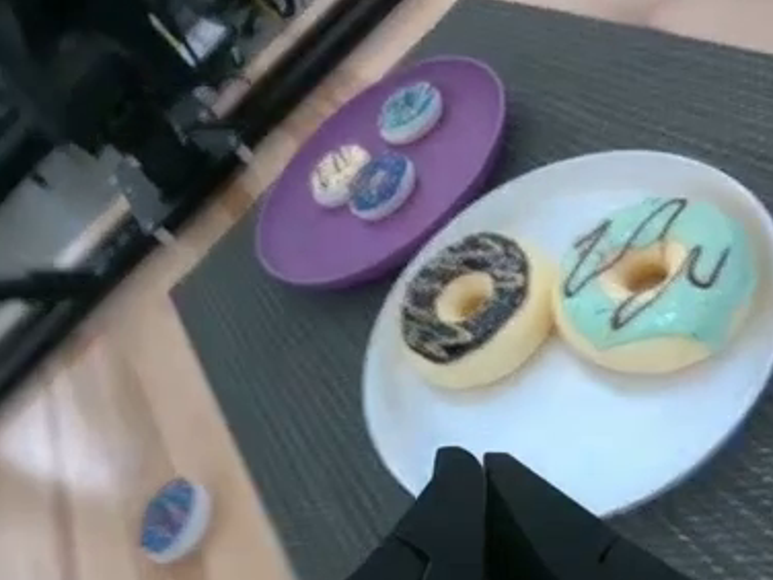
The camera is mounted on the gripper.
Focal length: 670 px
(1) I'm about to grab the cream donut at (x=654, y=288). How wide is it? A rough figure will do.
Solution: About 3 inches, judging by the image.
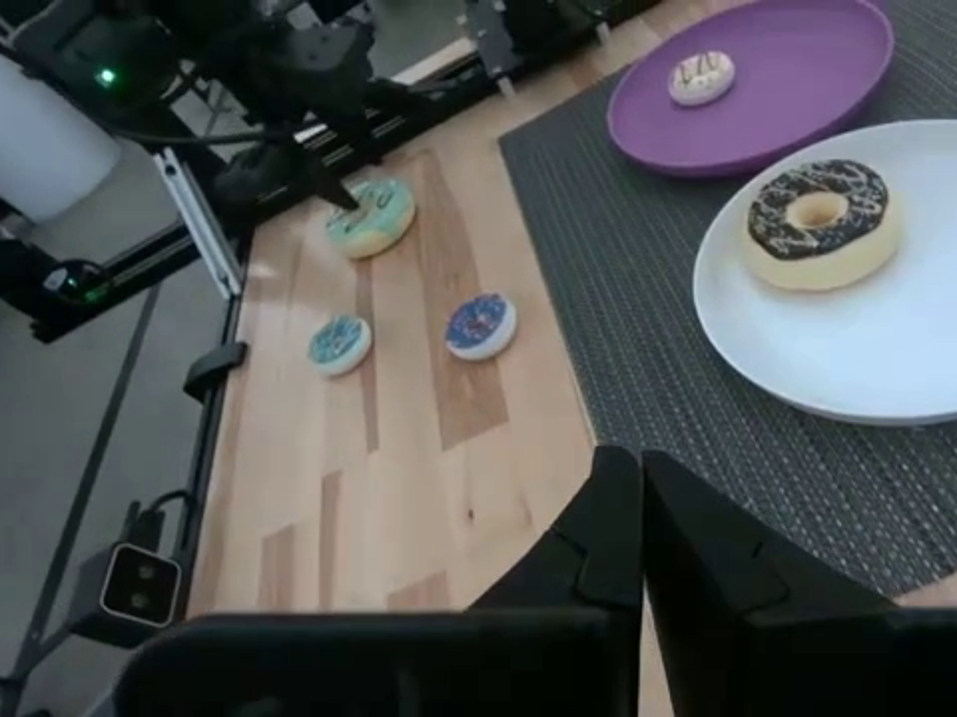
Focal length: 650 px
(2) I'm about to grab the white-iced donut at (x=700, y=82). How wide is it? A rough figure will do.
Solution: About 2 inches, judging by the image.
